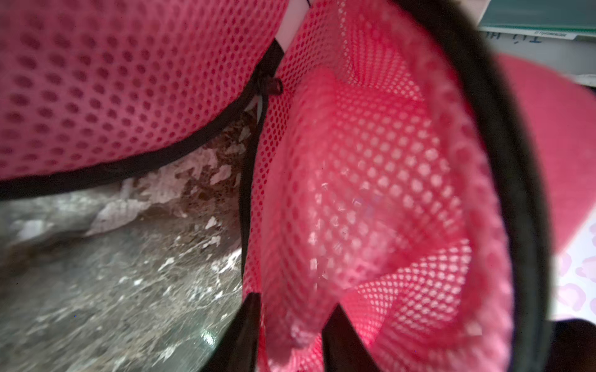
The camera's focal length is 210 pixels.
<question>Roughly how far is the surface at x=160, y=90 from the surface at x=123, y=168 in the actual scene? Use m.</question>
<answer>0.030</answer>
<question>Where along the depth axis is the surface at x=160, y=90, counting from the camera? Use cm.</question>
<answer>7.4</answer>
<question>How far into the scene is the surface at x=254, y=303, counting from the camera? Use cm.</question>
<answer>8.3</answer>
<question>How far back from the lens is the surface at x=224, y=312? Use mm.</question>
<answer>191</answer>
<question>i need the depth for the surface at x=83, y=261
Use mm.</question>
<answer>78</answer>
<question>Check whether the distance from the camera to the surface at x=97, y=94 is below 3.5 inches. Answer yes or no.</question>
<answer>Yes.</answer>
